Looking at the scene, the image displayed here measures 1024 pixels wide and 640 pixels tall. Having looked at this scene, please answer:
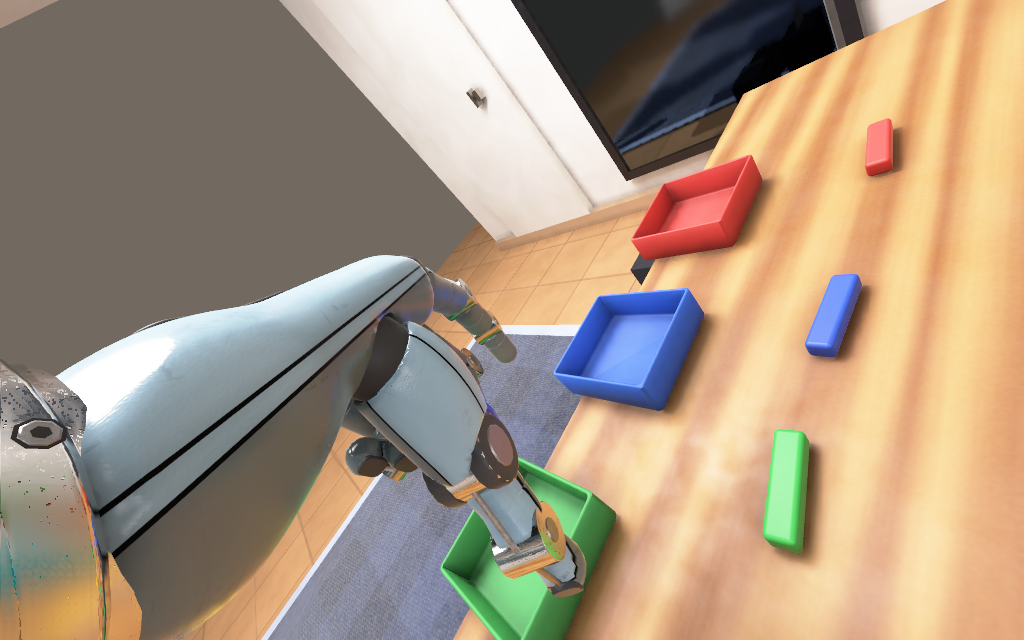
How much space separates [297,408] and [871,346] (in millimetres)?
300

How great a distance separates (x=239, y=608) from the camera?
7.576ft

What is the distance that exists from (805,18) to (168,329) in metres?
1.88

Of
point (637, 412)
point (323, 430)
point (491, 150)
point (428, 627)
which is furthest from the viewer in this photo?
point (491, 150)

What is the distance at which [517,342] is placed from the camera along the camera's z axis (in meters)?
2.18

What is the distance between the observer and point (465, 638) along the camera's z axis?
0.915 feet

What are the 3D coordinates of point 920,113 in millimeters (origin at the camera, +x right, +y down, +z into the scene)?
(339, -172, 321)

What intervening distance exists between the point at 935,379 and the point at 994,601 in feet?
0.33

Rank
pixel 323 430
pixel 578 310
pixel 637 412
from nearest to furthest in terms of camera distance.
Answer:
pixel 323 430
pixel 637 412
pixel 578 310

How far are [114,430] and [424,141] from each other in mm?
3275

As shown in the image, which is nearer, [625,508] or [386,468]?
[386,468]

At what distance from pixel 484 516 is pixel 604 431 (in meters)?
0.22

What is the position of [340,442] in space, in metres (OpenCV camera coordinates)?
(-1.334, 0.953, 3.009)

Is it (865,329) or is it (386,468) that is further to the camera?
(865,329)

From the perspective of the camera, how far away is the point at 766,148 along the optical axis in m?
0.43

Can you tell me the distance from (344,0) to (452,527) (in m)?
2.83

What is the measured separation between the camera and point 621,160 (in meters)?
2.09

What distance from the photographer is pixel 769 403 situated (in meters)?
0.25

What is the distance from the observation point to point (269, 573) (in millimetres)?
2352

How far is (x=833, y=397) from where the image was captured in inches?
8.88

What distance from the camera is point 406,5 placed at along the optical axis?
2.02m

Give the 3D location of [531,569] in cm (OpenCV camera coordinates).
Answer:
(0.6, 8.0, 12.4)
